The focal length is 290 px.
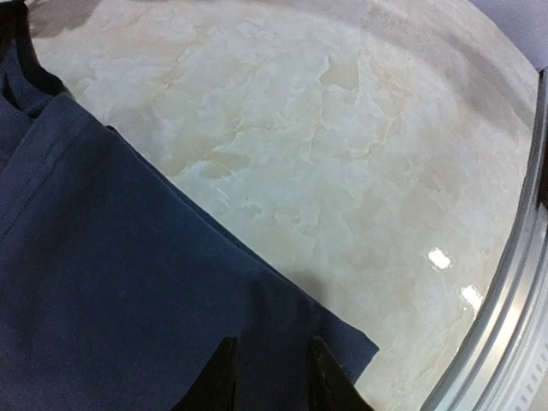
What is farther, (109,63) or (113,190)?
(109,63)

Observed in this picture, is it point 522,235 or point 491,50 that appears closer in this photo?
point 522,235

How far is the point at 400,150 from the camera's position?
0.186 m

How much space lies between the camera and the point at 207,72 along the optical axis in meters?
0.178

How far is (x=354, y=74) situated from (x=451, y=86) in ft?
0.346

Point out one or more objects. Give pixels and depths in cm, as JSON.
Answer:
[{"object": "metal rail", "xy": [514, 282], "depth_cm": 17.7}, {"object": "navy cloth", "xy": [128, 282], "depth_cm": 12.6}]

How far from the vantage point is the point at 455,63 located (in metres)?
0.231

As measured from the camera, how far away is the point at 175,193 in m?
0.144

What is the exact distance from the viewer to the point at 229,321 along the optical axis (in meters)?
0.132

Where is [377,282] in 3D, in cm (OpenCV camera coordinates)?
(6.2, 4.8, 15.9)

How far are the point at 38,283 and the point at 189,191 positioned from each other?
98mm

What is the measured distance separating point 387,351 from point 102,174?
18.9 centimetres

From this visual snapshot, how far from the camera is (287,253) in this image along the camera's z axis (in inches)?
6.11

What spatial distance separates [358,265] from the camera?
0.524 feet

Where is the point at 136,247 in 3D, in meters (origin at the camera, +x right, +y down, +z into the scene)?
(-0.067, 0.023, 0.132)

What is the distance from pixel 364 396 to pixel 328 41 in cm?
24.9

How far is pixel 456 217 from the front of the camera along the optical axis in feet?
0.593

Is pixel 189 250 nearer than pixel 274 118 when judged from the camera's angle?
Yes
